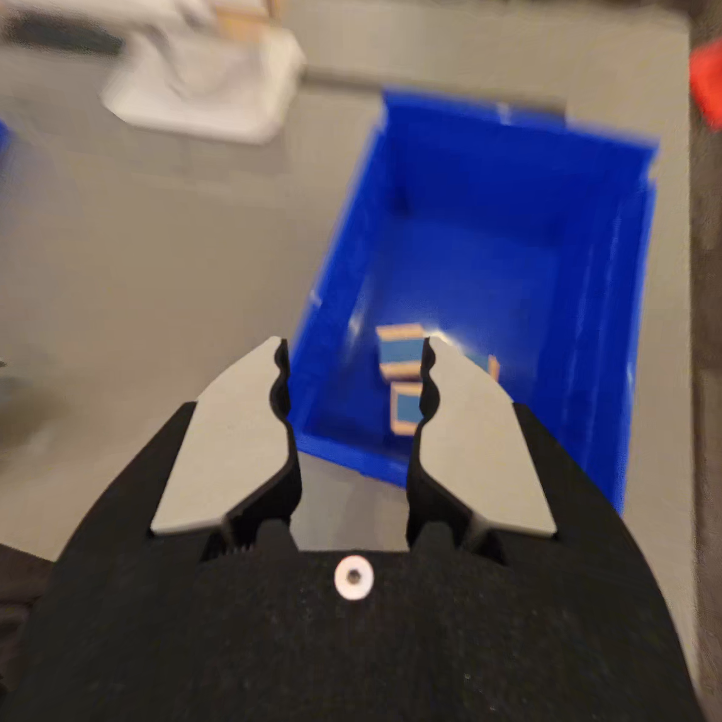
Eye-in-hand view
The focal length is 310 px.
Q1. How far away from the viewer does the spot at (665, 299) sit?
Options: 311 mm | 199 mm | 485 mm
A1. 311 mm

Q2. The spot at (205, 487) and the spot at (128, 141): which is further from the camera?
Options: the spot at (205, 487) | the spot at (128, 141)
A2. the spot at (128, 141)

Q3. Less than 20 mm between the lens and the spot at (176, 643)?
Options: No | Yes
A3. No

Q4. I'm wondering how far the spot at (556, 222) is from the spot at (20, 110).
Options: 1722 mm | 1086 mm | 432 mm | 685 mm
A4. 685 mm

Q5. distance camera the spot at (556, 222)
Options: 633 mm | 153 mm | 76 mm | 312 mm
A5. 312 mm

